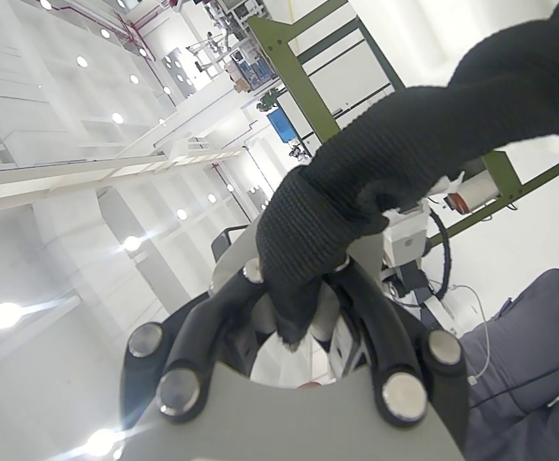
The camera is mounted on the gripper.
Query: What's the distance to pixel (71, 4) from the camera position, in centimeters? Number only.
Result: 476.9
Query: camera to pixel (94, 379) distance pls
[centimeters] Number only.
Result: 268.8
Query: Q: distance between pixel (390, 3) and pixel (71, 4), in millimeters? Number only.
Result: 7012
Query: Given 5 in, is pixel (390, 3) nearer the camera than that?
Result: no
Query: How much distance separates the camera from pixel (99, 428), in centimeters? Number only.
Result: 254.8
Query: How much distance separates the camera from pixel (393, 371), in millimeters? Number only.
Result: 66
